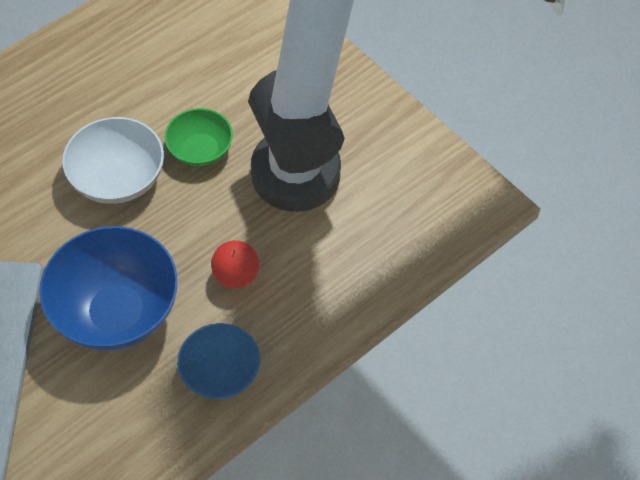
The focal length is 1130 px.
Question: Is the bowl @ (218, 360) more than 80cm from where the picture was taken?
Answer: yes

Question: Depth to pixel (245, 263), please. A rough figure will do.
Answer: approx. 147cm

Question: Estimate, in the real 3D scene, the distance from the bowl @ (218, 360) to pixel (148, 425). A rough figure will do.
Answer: approx. 12cm

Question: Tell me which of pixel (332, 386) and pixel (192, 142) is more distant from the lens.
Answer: pixel (332, 386)

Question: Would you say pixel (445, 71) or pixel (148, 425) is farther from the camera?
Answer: pixel (445, 71)

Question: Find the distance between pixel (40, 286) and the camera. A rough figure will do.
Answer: approx. 143cm

